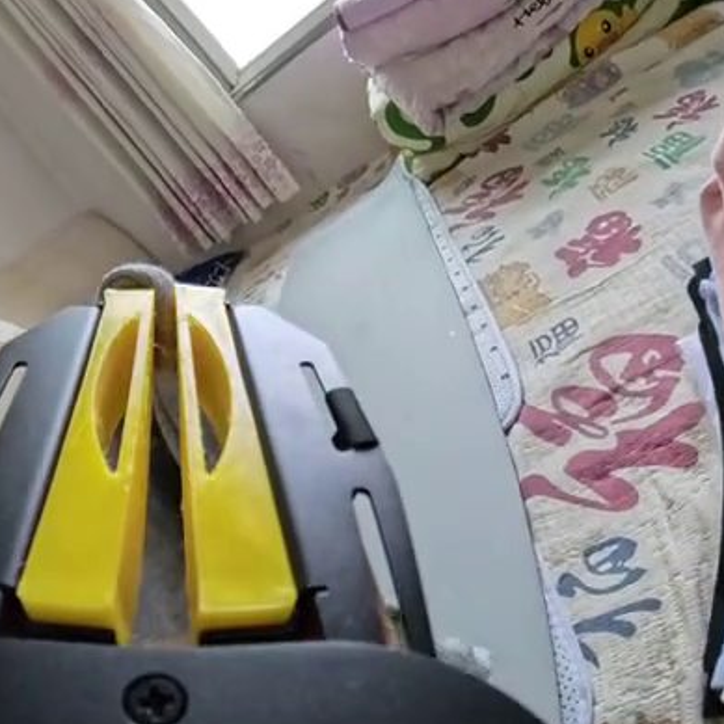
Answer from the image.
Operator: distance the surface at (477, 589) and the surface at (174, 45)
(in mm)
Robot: I'd say 2264 mm.
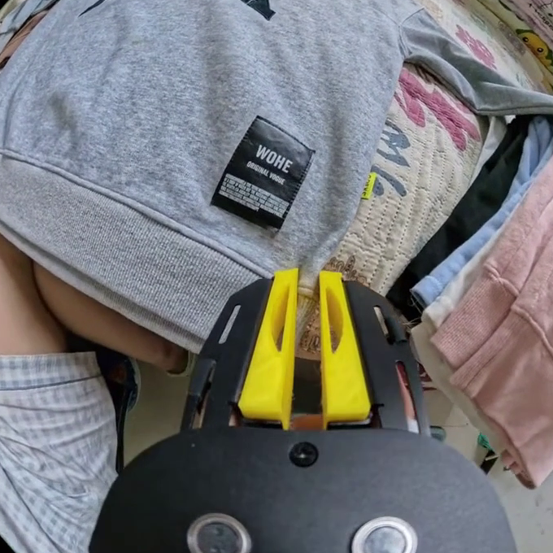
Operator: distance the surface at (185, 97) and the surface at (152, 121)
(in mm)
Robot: I'd say 38 mm.
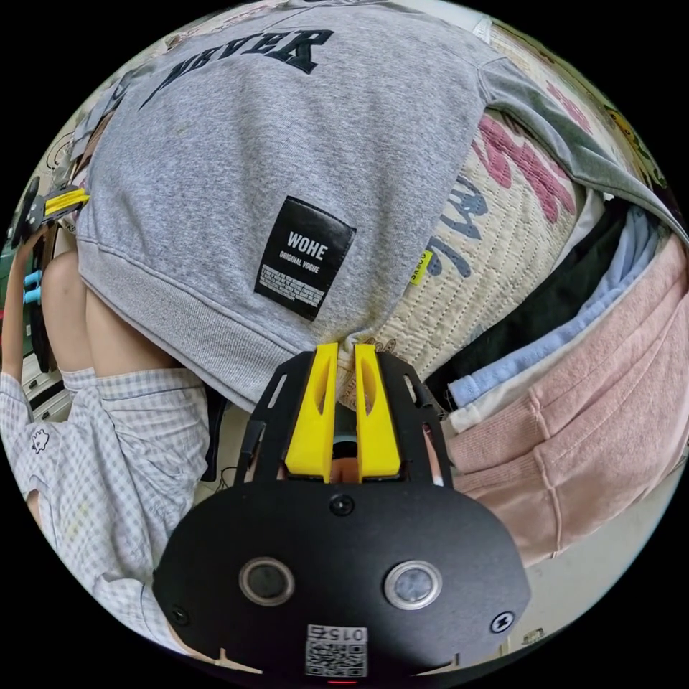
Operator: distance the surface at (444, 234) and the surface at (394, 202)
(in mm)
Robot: I'd say 60 mm.
